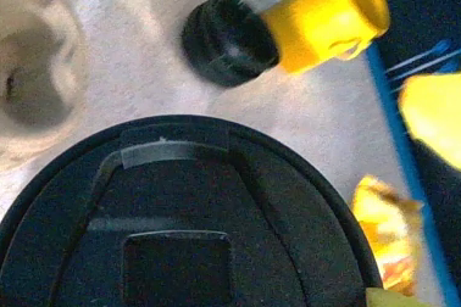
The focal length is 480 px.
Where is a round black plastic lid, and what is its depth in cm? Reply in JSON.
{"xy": [229, 42], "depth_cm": 42.8}
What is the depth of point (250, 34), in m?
0.48
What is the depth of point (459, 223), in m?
0.71
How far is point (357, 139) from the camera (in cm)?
65.0
